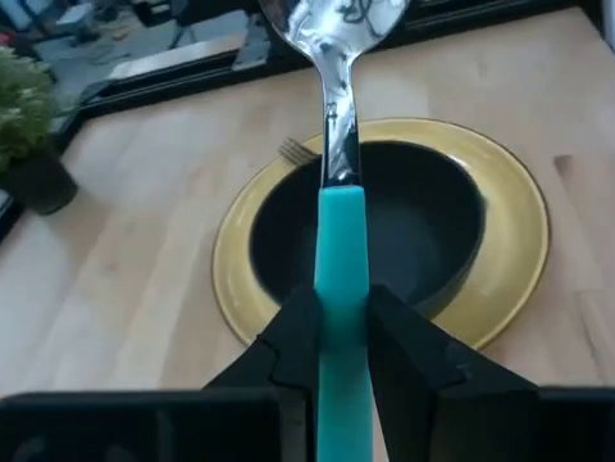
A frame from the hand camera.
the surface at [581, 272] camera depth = 28.3 cm
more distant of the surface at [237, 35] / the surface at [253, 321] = The surface at [237, 35]
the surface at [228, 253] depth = 36.3 cm
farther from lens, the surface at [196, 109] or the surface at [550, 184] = The surface at [196, 109]
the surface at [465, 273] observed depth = 22.3 cm
